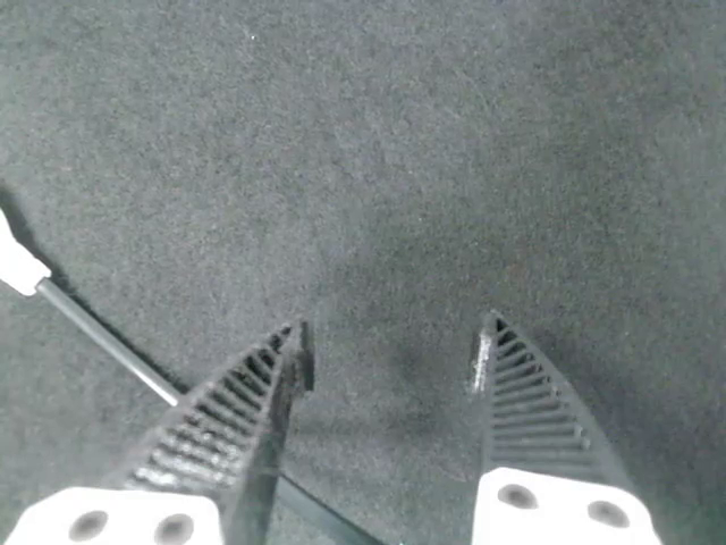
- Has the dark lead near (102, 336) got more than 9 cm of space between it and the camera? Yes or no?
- yes
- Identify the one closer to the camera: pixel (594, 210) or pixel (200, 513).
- That would be pixel (200, 513).
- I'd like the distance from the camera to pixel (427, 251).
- Depth: 15.4 cm.
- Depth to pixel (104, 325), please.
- It's roughly 15.8 cm from the lens.
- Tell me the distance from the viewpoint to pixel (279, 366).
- About 10.5 cm from the camera.
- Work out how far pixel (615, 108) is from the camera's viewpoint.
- Depth: 15.5 cm.
